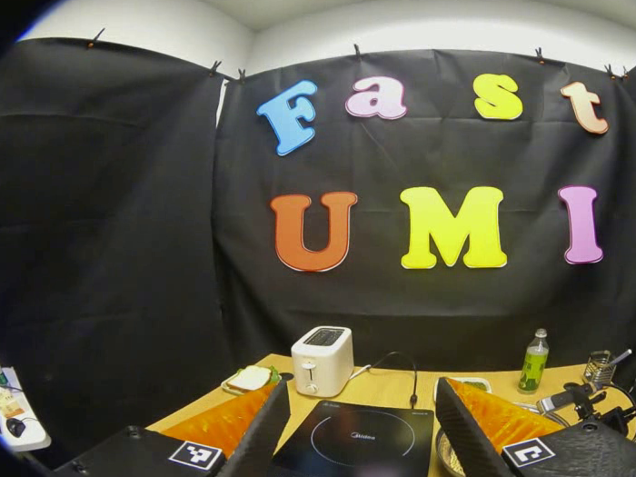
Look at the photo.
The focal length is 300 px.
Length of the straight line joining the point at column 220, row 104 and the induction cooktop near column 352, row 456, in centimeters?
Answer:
151cm
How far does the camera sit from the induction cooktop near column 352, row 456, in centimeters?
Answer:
35cm
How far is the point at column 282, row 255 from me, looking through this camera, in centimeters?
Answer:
104cm
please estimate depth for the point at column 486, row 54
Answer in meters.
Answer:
0.81m
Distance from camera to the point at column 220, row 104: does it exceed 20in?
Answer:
Yes
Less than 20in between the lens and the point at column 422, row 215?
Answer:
No
